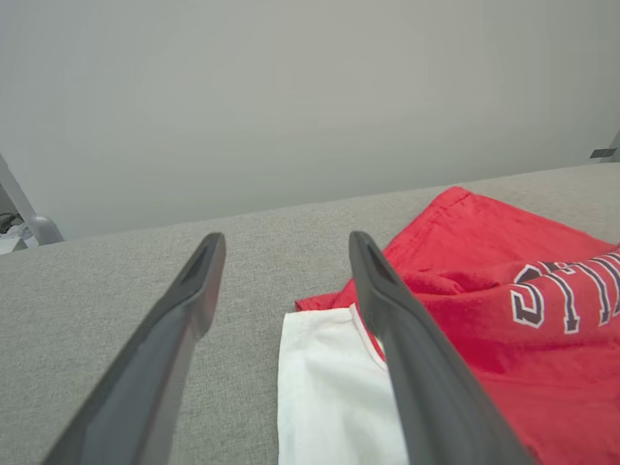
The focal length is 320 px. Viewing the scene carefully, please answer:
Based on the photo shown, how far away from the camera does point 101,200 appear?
53.2 centimetres

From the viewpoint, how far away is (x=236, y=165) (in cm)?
54.5

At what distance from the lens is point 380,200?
1.315 feet

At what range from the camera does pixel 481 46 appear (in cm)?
50.3

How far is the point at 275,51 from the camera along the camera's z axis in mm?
441

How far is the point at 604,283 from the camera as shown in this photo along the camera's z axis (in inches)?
9.10

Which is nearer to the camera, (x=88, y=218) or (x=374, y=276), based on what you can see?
(x=374, y=276)

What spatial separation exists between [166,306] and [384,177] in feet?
1.958

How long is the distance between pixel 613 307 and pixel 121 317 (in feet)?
1.174

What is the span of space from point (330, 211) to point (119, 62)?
360mm

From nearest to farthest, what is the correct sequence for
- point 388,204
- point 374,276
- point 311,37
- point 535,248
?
point 374,276
point 535,248
point 388,204
point 311,37

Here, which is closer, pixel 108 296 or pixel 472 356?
pixel 472 356

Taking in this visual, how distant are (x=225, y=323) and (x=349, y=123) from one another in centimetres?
41.7

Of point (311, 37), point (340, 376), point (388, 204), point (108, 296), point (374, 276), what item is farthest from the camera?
point (311, 37)

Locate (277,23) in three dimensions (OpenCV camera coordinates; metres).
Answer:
(-0.044, -0.288, 0.419)

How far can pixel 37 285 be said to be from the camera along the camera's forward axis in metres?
0.262

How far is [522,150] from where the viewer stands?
0.659 meters

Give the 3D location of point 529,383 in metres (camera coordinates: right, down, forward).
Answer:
(0.137, 0.095, 0.210)

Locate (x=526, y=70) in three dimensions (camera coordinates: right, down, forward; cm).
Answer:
(36.2, -27.3, 54.7)

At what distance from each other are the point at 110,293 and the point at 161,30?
1.160ft

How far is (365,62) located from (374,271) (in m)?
0.480

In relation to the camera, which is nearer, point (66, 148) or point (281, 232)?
point (281, 232)

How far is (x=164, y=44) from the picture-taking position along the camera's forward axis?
0.402 metres
